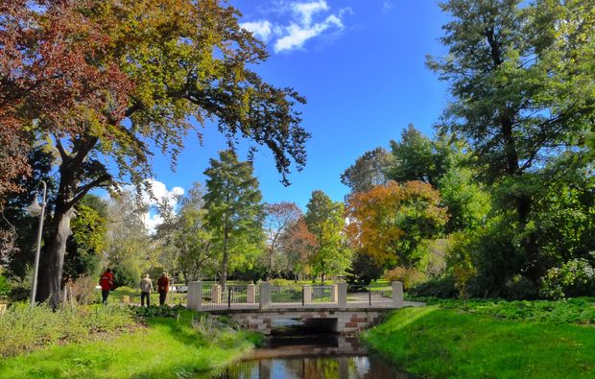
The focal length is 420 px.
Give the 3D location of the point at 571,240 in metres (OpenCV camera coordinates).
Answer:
(12.58, 2.34, 19.47)

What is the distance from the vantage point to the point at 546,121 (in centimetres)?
2033

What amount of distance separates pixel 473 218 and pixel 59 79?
32440 millimetres

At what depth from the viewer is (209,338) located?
51.3ft

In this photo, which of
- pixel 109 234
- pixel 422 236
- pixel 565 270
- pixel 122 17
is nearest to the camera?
pixel 122 17

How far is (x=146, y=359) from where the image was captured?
1145 cm

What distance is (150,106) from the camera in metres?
13.2

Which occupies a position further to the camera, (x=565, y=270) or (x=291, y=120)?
(x=565, y=270)

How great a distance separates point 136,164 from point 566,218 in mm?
18910

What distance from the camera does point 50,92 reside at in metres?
8.38

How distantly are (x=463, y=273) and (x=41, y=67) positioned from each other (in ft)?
66.5

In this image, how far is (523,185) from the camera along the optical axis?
18.7 meters

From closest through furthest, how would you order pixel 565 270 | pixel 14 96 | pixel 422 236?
pixel 14 96 → pixel 565 270 → pixel 422 236

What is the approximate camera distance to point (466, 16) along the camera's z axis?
74.9 feet

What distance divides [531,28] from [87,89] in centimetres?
2157

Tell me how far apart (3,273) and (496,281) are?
26108 millimetres

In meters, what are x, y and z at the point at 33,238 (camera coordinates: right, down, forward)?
(-12.99, 2.40, 20.83)

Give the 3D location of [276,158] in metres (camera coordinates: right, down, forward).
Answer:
(-0.69, -1.03, 14.24)

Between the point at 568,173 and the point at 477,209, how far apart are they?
17.5 meters

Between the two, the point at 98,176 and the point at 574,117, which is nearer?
the point at 98,176

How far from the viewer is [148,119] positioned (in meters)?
15.4

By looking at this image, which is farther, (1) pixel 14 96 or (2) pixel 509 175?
(2) pixel 509 175

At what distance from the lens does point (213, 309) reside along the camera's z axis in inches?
798
